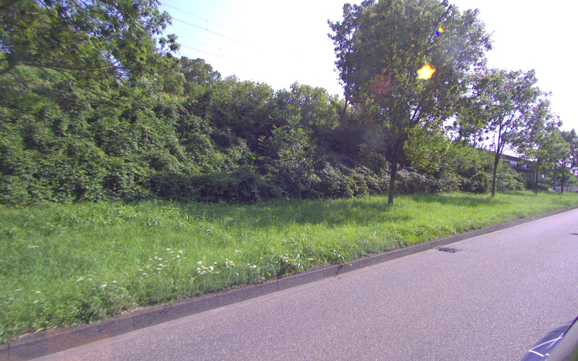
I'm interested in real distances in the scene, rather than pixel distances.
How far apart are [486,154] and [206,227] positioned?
1362 inches

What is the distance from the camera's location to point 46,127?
11.1 m

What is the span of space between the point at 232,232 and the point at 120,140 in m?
7.42

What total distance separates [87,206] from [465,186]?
93.5ft

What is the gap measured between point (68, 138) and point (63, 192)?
133 inches

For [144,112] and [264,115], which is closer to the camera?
[144,112]

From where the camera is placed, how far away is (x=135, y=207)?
8.37 metres

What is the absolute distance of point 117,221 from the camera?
6.97m

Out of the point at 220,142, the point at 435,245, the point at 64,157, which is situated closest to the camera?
the point at 435,245

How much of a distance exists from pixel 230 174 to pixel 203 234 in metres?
6.33

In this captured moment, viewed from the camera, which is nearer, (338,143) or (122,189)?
(122,189)

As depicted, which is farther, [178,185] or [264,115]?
[264,115]

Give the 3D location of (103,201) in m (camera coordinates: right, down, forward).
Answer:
(-4.88, 0.52, 8.57)

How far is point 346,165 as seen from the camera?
20248 millimetres

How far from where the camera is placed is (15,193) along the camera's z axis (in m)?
7.85

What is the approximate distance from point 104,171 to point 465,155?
3103 cm

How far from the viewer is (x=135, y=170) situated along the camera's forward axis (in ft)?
33.7

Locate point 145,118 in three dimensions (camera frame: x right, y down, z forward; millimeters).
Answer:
(-6036, -2493, 13821)

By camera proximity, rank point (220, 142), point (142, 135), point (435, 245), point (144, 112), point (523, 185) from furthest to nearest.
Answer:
point (523, 185) → point (220, 142) → point (144, 112) → point (142, 135) → point (435, 245)

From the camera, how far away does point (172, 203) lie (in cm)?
966

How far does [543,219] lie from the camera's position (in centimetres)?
1498

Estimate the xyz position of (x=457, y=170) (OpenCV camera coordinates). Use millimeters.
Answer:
(14858, -815, 30568)

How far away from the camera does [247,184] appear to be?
39.8ft
